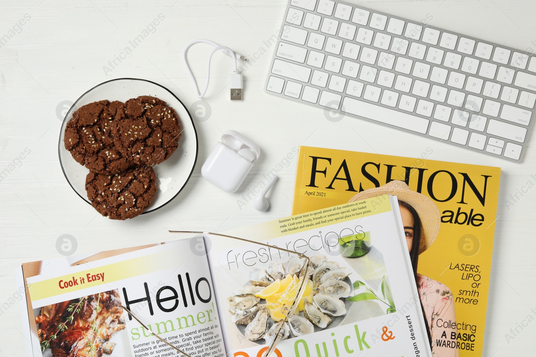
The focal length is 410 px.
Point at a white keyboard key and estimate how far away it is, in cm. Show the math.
Position in the image: (385, 115)
Endpoints: (342, 103), (427, 126)
Size in the image = sqrt((427 - 342)^2 + (126 - 103)^2) = 88 px
Real size: about 9.5 cm
Distance from the camera = focal length * real size / size in the image = 410 * 9.5 / 88 = 44.3 cm
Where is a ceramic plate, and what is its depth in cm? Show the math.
Position in the image: (164, 170)
Endpoints: (69, 109), (195, 164)
Size in the image = sqrt((195 - 69)^2 + (164 - 109)^2) = 137 px
Real size: about 14.3 cm
Distance from the camera = focal length * real size / size in the image = 410 * 14.3 / 137 = 42.8 cm
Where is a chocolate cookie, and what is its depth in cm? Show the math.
Position in the image: (96, 137)
Endpoints: (91, 102), (101, 172)
Size in the image = sqrt((101 - 91)^2 + (172 - 102)^2) = 71 px
Real size: about 7.0 cm
Distance from the camera = focal length * real size / size in the image = 410 * 7.0 / 71 = 40.4 cm
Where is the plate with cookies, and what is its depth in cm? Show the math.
Position in the image: (127, 147)
Endpoints: (94, 207), (162, 85)
Size in the image = sqrt((162 - 94)^2 + (207 - 85)^2) = 140 px
Real size: about 14.1 cm
Distance from the camera = focal length * real size / size in the image = 410 * 14.1 / 140 = 41.3 cm
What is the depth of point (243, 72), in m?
0.452
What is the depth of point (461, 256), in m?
0.438
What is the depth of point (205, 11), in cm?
45.1
